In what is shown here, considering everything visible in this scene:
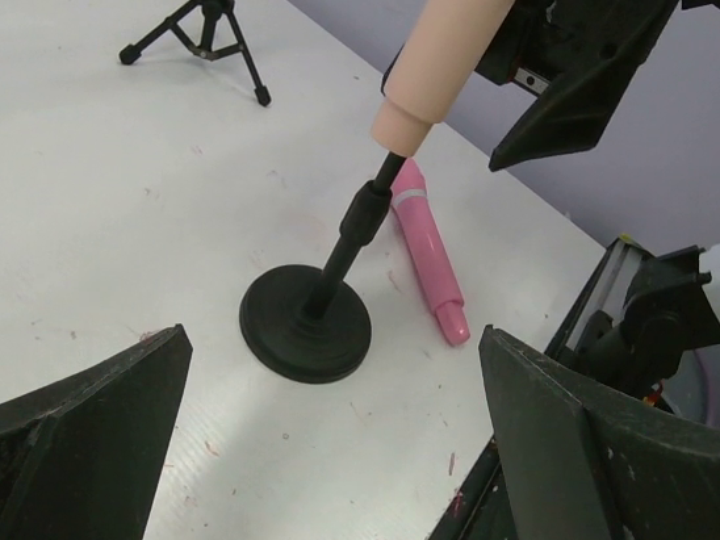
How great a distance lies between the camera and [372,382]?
0.41 meters

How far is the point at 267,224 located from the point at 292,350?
0.15 m

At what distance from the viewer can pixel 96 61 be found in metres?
0.54

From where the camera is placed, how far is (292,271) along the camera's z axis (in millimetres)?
437

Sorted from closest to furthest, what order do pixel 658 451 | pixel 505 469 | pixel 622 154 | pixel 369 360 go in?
1. pixel 658 451
2. pixel 505 469
3. pixel 369 360
4. pixel 622 154

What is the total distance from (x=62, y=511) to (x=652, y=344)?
0.45 meters

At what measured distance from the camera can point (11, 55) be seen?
0.50 meters

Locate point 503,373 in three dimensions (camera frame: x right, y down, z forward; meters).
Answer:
(0.036, 0.026, 0.127)

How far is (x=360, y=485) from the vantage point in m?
0.35

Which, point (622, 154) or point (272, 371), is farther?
point (622, 154)

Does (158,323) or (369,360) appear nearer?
(158,323)

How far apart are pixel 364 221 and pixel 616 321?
0.41 m

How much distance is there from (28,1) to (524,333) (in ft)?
2.13

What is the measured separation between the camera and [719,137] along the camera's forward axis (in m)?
0.64

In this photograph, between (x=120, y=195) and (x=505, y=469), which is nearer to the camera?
(x=505, y=469)

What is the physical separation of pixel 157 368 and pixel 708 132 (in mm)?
733

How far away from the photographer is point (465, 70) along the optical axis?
219 mm

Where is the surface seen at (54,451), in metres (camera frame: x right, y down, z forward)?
(-0.050, 0.030, 0.083)

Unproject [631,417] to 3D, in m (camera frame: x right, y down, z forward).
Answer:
(0.044, 0.024, 0.083)

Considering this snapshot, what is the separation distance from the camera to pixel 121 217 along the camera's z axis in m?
0.42

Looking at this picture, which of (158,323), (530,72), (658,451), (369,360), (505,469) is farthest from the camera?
(369,360)

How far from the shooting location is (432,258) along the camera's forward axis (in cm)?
50.0

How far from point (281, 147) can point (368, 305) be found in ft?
0.72
